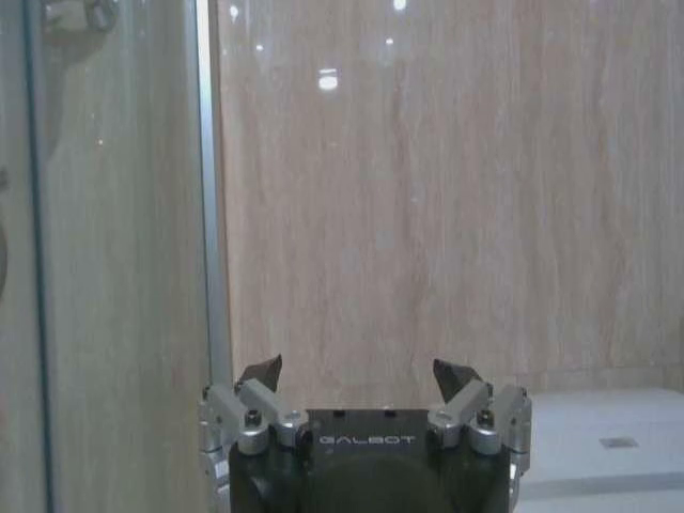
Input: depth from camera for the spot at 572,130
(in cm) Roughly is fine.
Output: Around 65cm.
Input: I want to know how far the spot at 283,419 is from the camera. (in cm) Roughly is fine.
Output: Maybe 13cm.
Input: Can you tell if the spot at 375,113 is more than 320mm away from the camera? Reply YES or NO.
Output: YES
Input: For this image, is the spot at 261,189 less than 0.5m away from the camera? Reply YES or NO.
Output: NO
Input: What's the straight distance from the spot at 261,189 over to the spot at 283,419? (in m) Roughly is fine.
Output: I'd say 0.56m.
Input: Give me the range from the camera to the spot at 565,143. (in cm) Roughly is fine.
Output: The spot at 565,143 sits about 65cm away.
